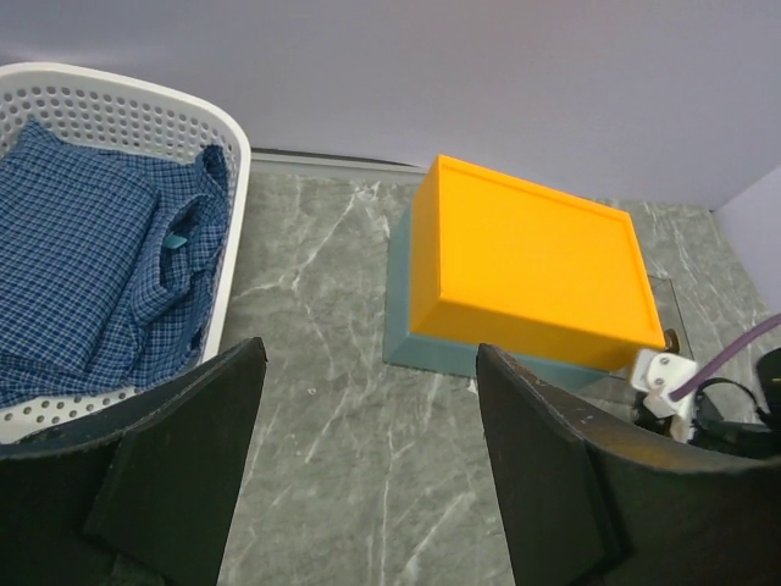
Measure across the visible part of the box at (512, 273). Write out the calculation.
Real span ≈ 27.7 cm
Edge pixels: (388, 256), (653, 294)
Span in pixels = √((653 − 388)² + (294 − 256)²) = 268 px
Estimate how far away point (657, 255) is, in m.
0.750
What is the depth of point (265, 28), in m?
0.462
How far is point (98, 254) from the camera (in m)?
0.406
